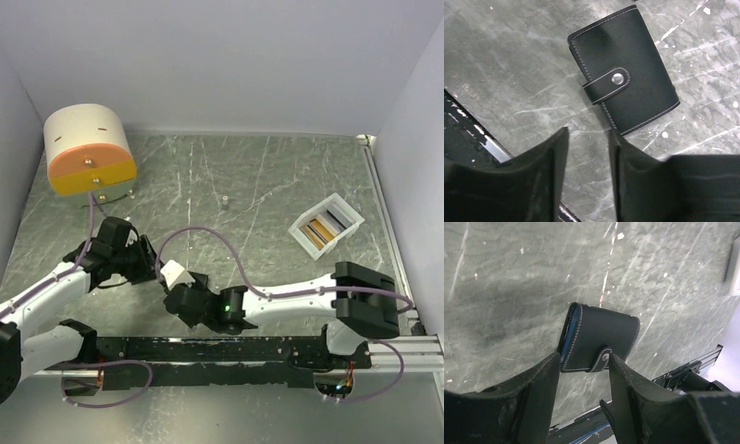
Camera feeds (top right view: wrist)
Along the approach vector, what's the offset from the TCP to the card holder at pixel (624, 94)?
0.036 m

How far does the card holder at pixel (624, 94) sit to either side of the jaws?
0.030 m right

